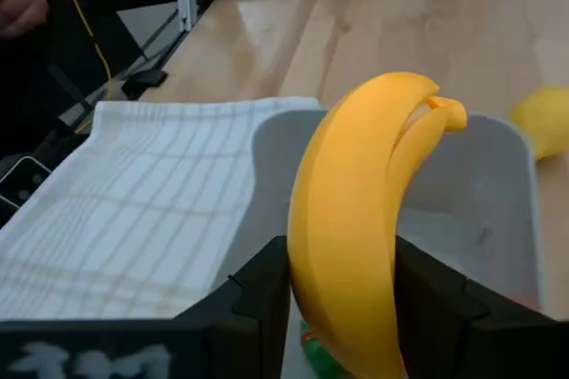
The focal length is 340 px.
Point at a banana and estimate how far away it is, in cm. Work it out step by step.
Location: (370, 146)
Opposite edges: (329, 351), (400, 73)
Size in pixels = sqrt((400 - 329)^2 + (351 - 73)^2) = 287 px
Real size ≈ 8.3 cm
Distance from the camera = focal length * real size / size in pixels = 340 * 8.3 / 287 = 9.8 cm
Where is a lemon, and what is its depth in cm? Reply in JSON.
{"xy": [550, 111], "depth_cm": 20.9}
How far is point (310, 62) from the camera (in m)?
0.370
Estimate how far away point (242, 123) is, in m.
0.309
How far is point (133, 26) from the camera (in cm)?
282.1
